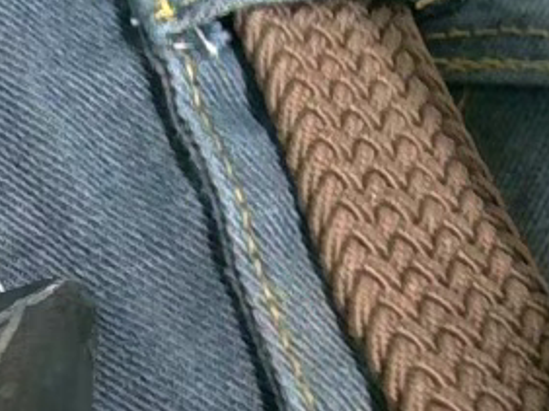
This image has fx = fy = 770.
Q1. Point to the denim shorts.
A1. (4, 84)

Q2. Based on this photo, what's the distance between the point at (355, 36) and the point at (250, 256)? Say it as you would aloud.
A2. four centimetres

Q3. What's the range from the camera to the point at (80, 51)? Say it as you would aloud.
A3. eleven centimetres

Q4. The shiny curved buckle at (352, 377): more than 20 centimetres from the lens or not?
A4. not in view

